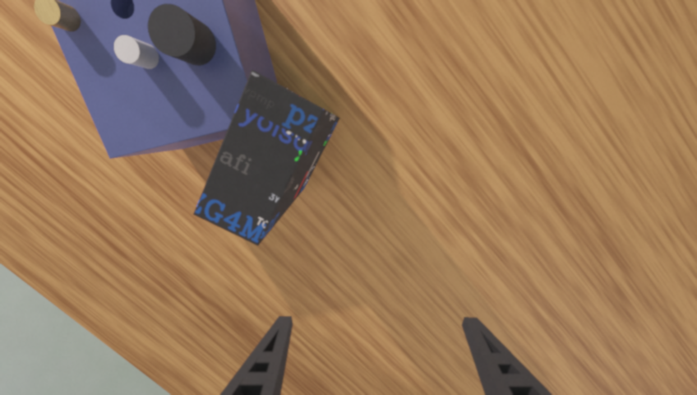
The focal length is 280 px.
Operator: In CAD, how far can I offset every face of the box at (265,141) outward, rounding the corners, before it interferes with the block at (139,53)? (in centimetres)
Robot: About 0.5 centimetres
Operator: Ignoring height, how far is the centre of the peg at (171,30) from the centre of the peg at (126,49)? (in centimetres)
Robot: About 3.0 centimetres
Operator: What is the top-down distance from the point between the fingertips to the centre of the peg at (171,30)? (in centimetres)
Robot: About 15.0 centimetres
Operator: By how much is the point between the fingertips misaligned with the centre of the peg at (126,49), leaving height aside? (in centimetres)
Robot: About 16.6 centimetres
